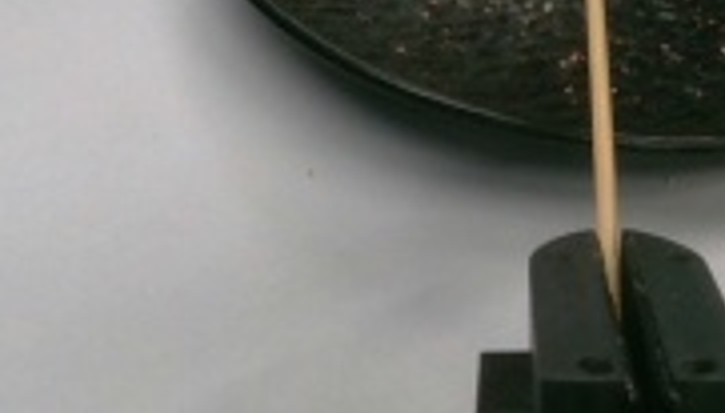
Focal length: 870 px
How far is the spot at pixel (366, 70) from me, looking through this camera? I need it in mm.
180 millimeters.

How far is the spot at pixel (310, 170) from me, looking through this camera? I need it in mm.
194 millimeters.

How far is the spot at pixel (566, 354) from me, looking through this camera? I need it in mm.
80 millimeters.

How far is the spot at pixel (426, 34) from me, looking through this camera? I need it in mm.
203 millimeters.

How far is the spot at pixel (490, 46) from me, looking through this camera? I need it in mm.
202 millimeters.

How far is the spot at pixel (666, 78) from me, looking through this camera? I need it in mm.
193 millimeters.

